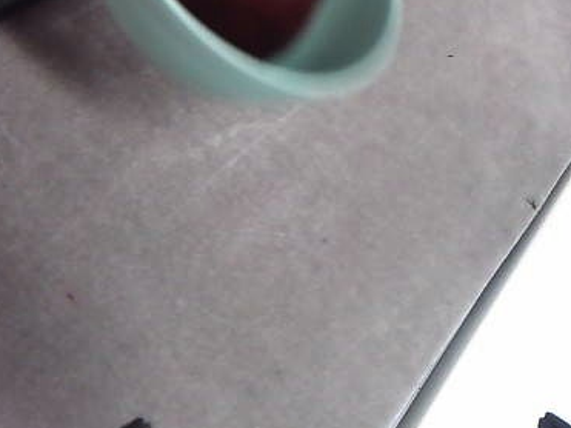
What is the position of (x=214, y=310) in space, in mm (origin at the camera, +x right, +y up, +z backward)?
(-32, -43, -315)

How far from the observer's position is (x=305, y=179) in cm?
36.2

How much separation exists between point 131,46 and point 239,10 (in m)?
0.087

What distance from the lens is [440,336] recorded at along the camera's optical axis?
36.2 cm

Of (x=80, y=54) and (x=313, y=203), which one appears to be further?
(x=313, y=203)

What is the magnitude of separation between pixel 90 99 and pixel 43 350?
116 mm

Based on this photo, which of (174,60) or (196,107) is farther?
(196,107)

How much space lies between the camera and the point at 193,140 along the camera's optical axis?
1.127ft

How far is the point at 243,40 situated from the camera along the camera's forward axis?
0.952 feet

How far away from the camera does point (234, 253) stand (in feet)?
1.083

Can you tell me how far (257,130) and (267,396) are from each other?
135 millimetres

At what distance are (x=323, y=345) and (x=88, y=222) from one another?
120 mm

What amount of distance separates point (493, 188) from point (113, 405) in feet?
0.836

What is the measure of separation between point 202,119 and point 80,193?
7.2cm

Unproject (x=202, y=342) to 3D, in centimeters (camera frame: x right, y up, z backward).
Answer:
(-3.6, -5.6, -30.7)

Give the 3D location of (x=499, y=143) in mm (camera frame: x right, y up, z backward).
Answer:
(134, 44, -434)

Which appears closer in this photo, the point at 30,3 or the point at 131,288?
the point at 131,288

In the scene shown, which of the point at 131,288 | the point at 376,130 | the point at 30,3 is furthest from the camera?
the point at 376,130

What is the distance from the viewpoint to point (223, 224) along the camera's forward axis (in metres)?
0.334

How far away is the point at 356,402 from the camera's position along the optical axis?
32.7 centimetres

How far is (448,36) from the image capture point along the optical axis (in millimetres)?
451

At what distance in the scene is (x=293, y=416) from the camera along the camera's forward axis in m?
0.311

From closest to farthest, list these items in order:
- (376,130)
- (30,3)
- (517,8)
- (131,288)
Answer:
(131,288) < (30,3) < (376,130) < (517,8)
